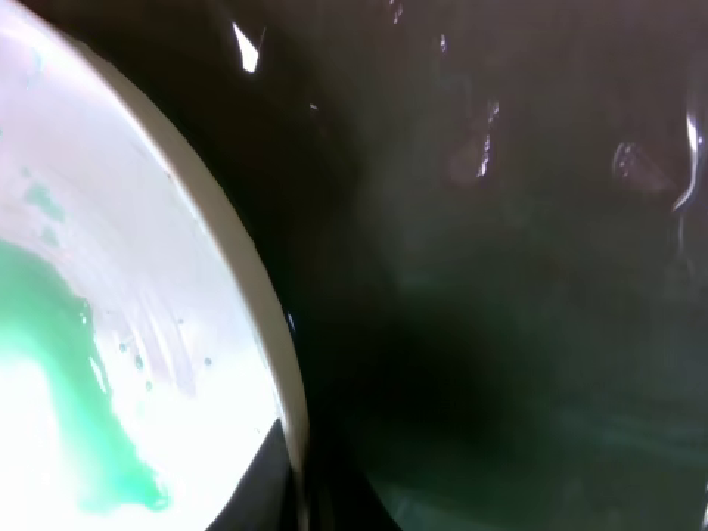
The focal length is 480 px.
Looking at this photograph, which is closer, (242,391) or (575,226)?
(575,226)

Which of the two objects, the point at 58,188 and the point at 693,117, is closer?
the point at 693,117

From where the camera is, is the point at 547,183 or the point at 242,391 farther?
the point at 242,391

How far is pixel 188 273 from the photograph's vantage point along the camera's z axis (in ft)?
0.292

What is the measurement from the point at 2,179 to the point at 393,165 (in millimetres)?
89

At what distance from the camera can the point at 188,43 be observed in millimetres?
84

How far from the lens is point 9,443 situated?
0.416 feet

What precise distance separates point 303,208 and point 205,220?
0.018 meters

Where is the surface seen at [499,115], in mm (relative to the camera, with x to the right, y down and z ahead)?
(20, -21, 70)

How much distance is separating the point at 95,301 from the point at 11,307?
0.031 m

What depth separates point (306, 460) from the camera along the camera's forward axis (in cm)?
8.0

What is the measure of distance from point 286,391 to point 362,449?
23 millimetres

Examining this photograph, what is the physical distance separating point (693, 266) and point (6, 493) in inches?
6.97

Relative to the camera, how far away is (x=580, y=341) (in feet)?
0.247

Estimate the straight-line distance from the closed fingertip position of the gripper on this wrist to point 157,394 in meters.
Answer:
0.035

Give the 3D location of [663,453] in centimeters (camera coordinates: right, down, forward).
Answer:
(4.6, 2.8, 7.6)

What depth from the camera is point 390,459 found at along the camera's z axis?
3.67 inches

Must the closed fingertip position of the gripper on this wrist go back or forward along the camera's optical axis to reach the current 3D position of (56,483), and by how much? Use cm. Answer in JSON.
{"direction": "forward", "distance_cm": 2.9}

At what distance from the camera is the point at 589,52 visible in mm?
65

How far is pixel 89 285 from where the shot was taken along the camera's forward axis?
10.0 centimetres

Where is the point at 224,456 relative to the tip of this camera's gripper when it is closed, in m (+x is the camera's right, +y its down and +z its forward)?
(-0.017, 0.006, 0.005)

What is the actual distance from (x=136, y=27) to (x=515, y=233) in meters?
0.078

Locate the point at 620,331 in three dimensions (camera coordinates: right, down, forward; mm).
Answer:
(38, 9, 73)

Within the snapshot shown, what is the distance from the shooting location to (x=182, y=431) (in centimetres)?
10.2

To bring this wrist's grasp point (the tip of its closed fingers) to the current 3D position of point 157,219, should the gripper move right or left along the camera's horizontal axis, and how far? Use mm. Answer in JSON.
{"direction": "left", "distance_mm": 28}
